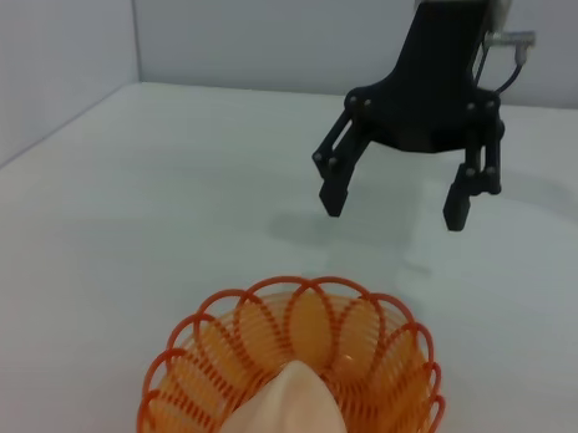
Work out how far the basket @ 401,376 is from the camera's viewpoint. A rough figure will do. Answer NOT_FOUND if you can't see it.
0.41 m.

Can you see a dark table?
No.

